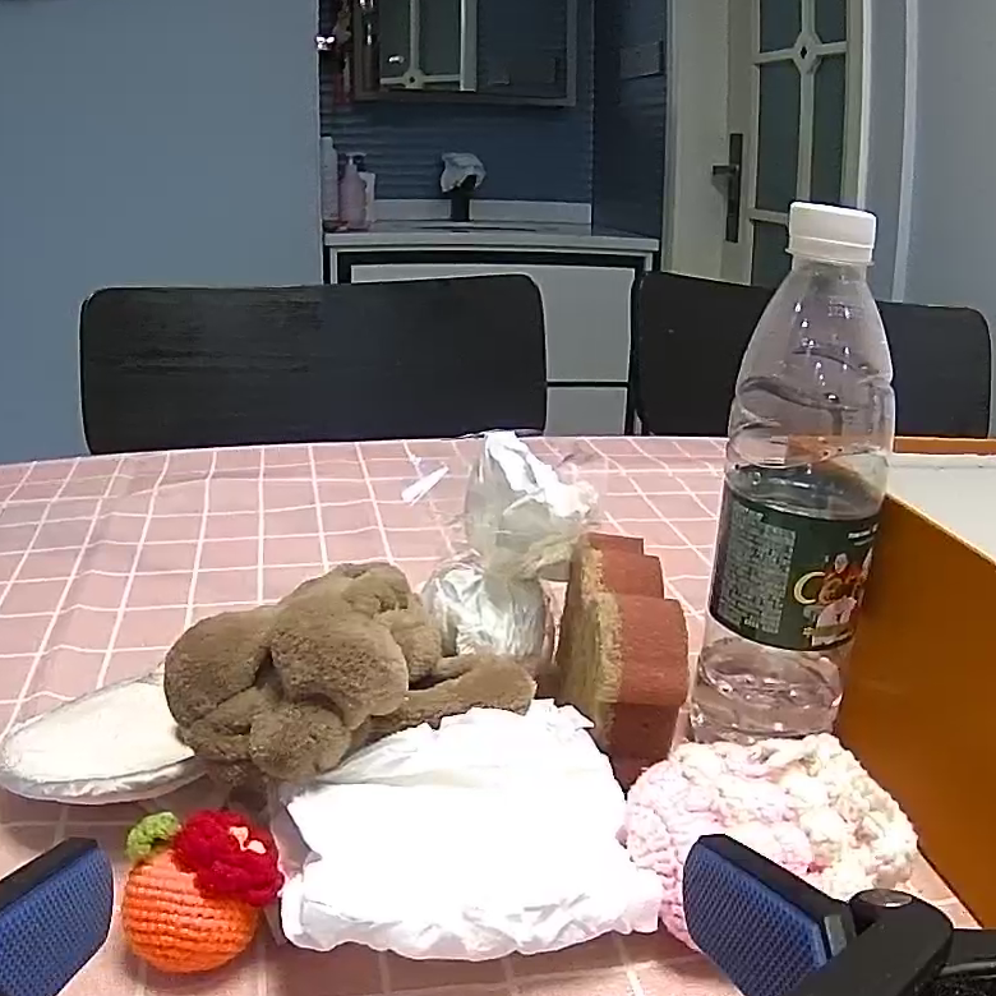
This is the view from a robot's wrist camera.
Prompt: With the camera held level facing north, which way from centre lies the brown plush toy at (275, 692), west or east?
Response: West.

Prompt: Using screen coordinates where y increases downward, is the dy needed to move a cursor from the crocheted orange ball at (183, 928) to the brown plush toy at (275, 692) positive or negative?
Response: Negative.

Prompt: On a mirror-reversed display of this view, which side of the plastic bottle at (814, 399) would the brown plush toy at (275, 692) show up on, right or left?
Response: Right.

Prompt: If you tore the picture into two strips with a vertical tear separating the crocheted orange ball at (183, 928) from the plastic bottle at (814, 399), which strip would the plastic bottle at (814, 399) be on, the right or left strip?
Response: Right.

